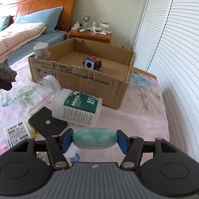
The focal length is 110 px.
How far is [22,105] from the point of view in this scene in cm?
22.1

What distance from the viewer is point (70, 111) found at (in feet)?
0.61

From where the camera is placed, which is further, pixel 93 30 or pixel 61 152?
pixel 93 30

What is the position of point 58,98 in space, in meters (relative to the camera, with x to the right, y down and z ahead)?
(-0.071, -0.002, 0.188)

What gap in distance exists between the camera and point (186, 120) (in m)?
0.32

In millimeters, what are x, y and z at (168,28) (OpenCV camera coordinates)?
(411, -425, 492)

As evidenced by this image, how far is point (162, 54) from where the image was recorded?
569 millimetres

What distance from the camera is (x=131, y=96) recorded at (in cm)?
30.7

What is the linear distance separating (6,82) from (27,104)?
0.258ft

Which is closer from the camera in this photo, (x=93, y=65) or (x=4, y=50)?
(x=93, y=65)

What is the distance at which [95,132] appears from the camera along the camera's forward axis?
12.1 cm

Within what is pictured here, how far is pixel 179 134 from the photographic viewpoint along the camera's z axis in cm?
34.0

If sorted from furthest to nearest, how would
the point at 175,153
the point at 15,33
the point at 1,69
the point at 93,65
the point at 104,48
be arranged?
the point at 15,33 > the point at 104,48 > the point at 93,65 > the point at 1,69 > the point at 175,153

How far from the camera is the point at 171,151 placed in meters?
0.07

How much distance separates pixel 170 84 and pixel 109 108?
389 mm

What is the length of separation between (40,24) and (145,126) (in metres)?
1.25

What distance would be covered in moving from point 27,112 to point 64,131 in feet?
0.31
